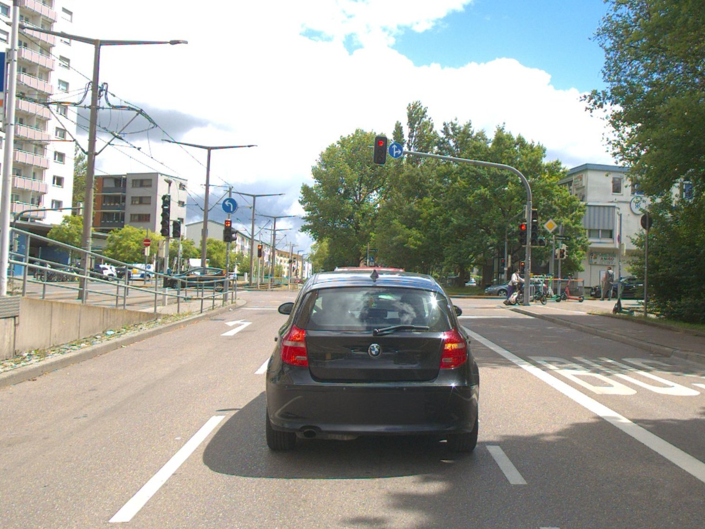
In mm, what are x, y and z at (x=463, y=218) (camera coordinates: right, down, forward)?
(8454, -3352, 56809)

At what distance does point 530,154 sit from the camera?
60.7 meters

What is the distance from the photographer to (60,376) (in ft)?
32.9

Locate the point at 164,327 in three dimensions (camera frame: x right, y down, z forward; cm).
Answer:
(-402, 130, 1628)

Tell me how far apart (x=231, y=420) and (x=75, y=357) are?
4.84m

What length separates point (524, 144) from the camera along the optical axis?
5961 cm

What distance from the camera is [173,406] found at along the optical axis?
8.02 m

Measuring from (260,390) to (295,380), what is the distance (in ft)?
11.7

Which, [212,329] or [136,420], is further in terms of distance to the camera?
[212,329]

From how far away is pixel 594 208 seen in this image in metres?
61.8

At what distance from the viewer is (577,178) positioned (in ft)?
210

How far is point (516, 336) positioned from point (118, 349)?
8518mm

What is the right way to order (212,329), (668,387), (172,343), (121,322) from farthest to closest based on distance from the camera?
(212,329) → (121,322) → (172,343) → (668,387)

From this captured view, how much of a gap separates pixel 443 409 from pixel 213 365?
6562mm

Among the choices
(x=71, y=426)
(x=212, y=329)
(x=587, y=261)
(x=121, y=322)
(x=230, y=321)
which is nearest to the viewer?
(x=71, y=426)

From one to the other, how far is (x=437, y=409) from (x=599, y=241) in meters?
59.8

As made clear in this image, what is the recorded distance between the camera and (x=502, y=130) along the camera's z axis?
233ft

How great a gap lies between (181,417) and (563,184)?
2519 inches

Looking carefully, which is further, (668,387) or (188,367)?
(188,367)

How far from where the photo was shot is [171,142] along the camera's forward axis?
175ft

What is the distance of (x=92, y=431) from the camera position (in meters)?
6.84

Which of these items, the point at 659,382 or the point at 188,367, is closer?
the point at 659,382

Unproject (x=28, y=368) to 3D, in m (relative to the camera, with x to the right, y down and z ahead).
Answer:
(-4.15, 1.28, 9.84)
